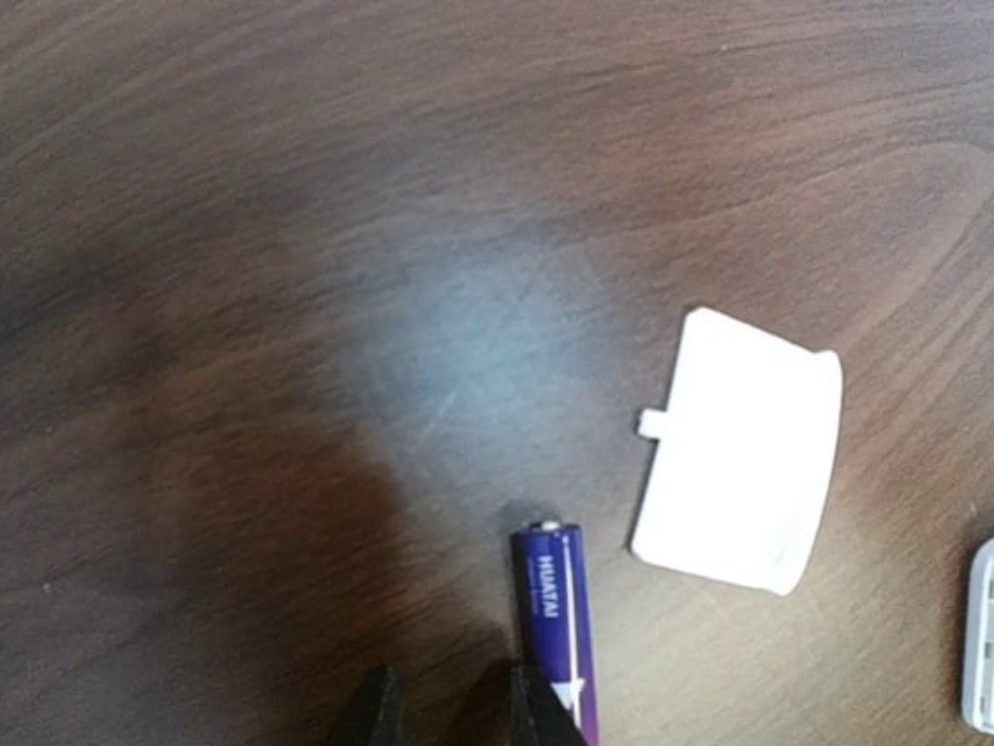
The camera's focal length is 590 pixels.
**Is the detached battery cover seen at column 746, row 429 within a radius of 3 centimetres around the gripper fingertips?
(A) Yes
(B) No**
B

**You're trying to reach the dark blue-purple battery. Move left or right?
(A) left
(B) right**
B

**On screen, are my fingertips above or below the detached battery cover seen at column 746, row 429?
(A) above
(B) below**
B

